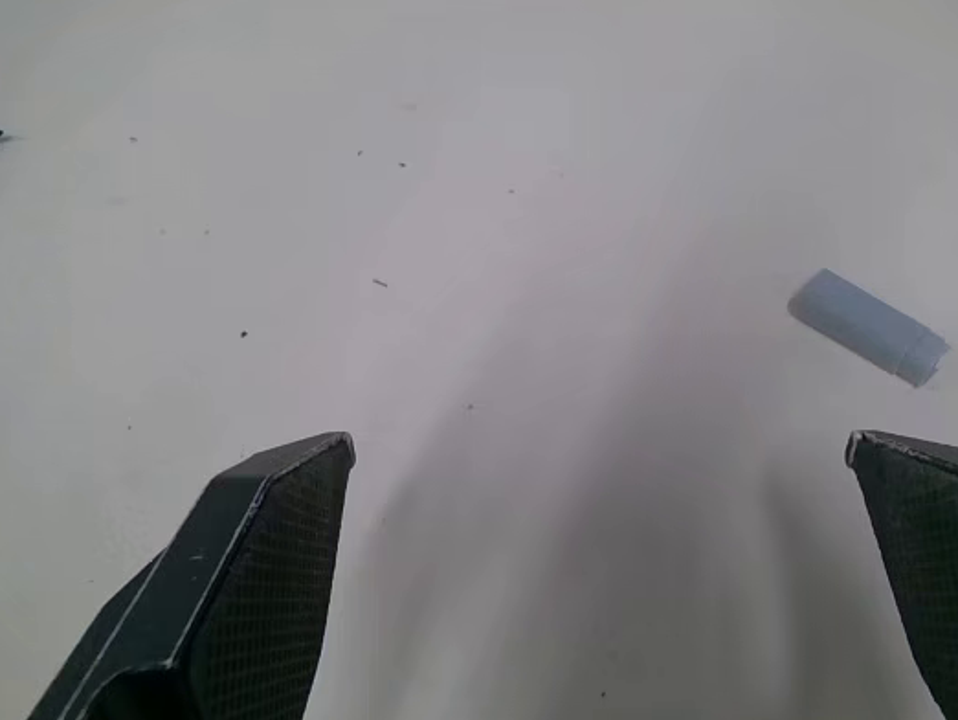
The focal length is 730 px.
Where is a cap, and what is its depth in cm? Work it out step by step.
Location: (867, 326)
Edge pixels: (800, 287), (938, 368)
Apparent size = sqrt((938 - 800)**2 + (368 - 287)**2) = 160 px
True size ~ 3.2 cm
Distance from the camera = focal length * true size / apparent size = 730 * 3.2 / 160 = 14.6 cm
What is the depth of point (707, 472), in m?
0.140
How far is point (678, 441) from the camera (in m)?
0.144
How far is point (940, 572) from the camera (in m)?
0.081
